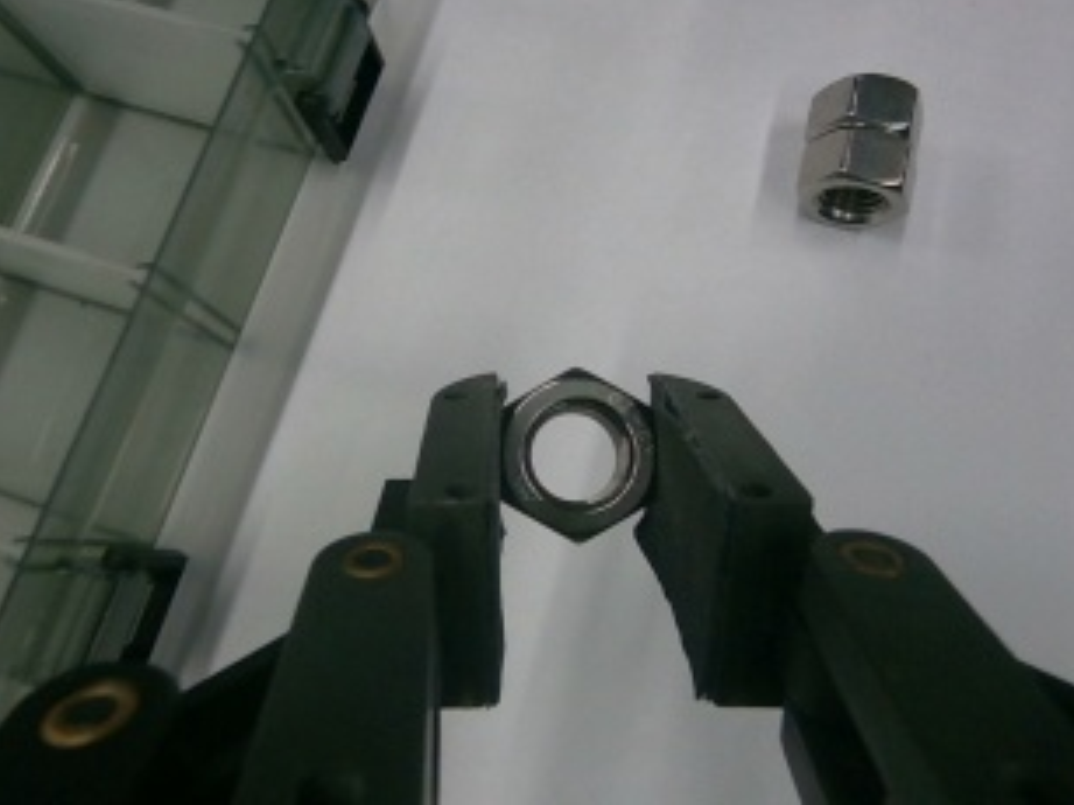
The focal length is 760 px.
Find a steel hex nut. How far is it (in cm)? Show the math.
Location: (855, 180)
Edges: (849, 227), (869, 74)
Size in the image = √((869 − 849)² + (227 − 74)²) = 154 px
True size ≈ 3.1 cm
Depth = focal length × true size / size in the image = 760 × 3.1 / 154 = 15.3 cm
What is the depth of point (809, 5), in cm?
18.2
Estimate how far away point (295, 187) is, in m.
0.17
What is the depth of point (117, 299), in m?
0.16
